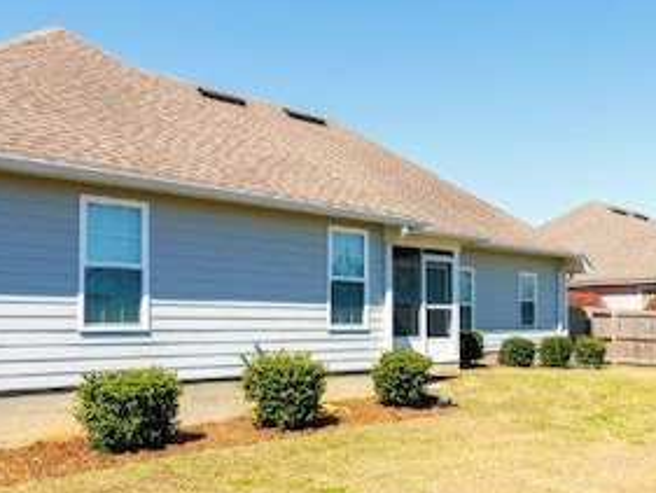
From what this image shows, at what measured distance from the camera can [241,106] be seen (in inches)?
645

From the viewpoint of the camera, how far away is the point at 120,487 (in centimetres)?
703

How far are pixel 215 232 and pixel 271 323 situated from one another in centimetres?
173

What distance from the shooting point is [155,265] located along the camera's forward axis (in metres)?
10.2

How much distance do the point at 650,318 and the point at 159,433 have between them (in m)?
15.5

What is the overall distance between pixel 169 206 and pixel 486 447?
5.47 metres

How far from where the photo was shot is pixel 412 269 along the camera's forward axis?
1559cm

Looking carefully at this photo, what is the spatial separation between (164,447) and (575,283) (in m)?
26.4

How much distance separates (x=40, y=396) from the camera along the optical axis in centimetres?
919

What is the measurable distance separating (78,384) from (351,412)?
3781mm

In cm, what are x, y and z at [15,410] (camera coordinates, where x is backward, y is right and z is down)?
(-897, -361, 195)

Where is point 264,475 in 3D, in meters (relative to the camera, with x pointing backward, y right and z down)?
(-7.35, -0.60, 2.36)

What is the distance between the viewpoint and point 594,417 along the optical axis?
413 inches

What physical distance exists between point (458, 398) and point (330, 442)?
4.06m

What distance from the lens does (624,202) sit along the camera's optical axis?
3675 centimetres

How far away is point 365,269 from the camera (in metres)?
12.8

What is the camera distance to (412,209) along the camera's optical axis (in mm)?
15214

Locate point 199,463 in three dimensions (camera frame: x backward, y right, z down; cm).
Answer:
(-788, -134, 237)
